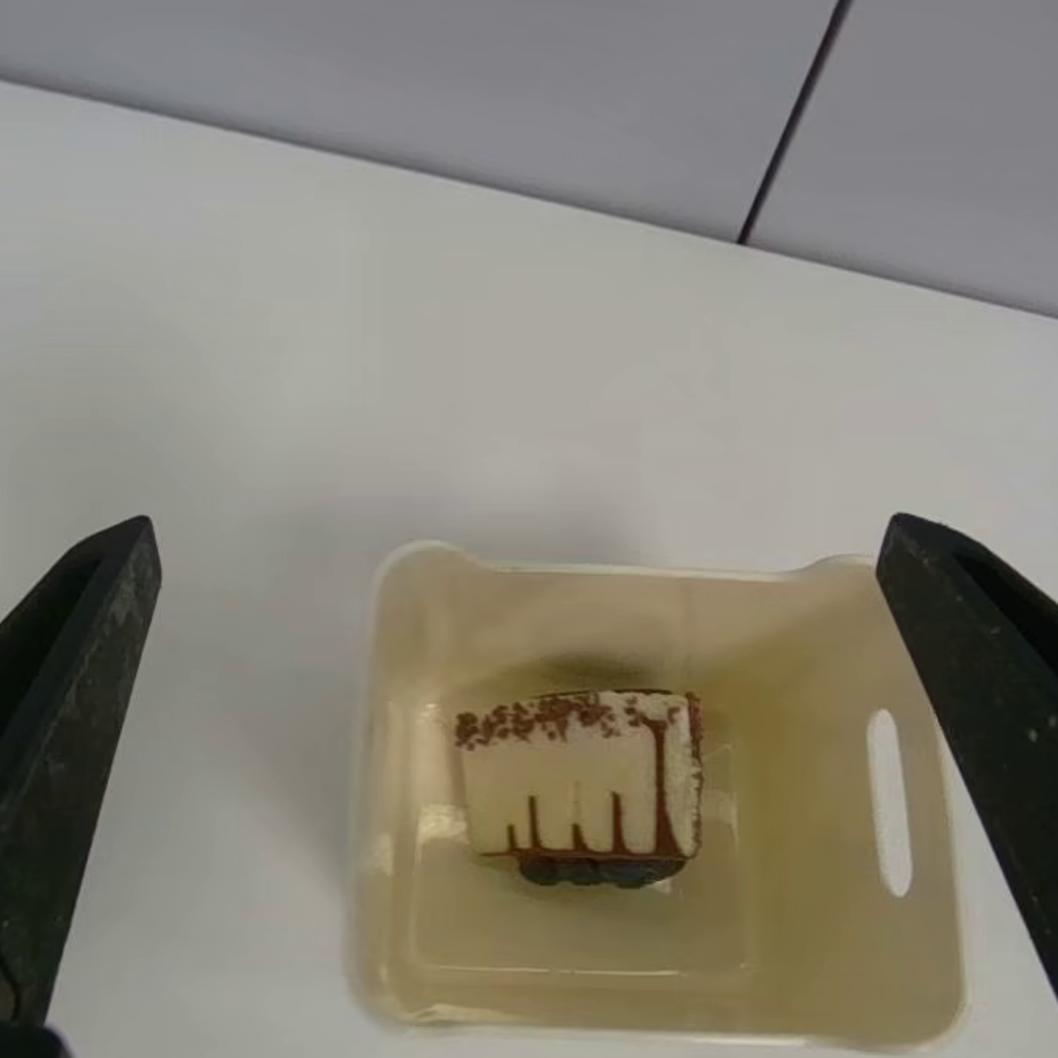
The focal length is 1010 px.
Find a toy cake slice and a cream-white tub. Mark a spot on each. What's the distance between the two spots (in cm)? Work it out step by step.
Toy cake slice: pixel (581, 775), depth ≈ 27.5 cm
Cream-white tub: pixel (845, 957), depth ≈ 26.7 cm
Gap across the image ≈ 8.4 cm
Depth gap = 27.5 - 26.7 = 0.8 cm
Total distance = √(gap across the image² + depth gap²) = √(8.4² + 0.8²) = 8.4 cm
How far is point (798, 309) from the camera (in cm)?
39.1
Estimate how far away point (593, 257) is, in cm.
39.9
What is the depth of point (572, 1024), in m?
0.300
